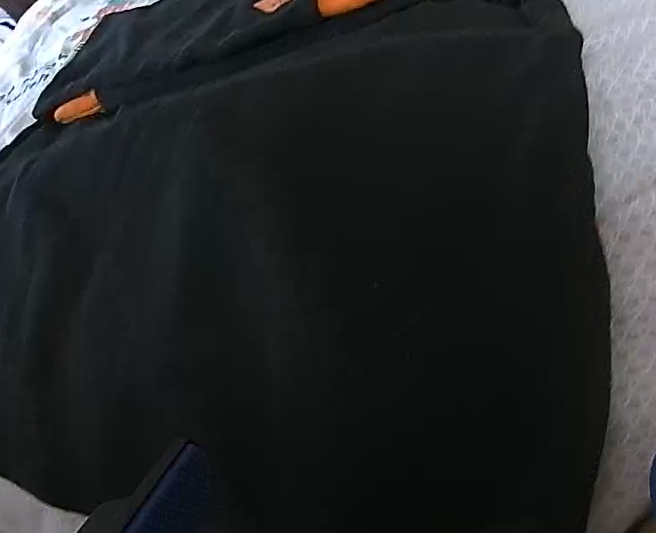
The surface at (280, 299) — depth? A rough figure will do.
=> Roughly 16 centimeters
Checking: how far is the surface at (144, 379) from my camera right now? A rough figure will do.
=> Roughly 17 centimeters
Which is closest to the camera between the surface at (122, 106) and the surface at (403, 166)?
=> The surface at (403, 166)
Work out how far the surface at (122, 106) is from the surface at (403, 166). A rough figure will do.
=> Roughly 24 centimeters
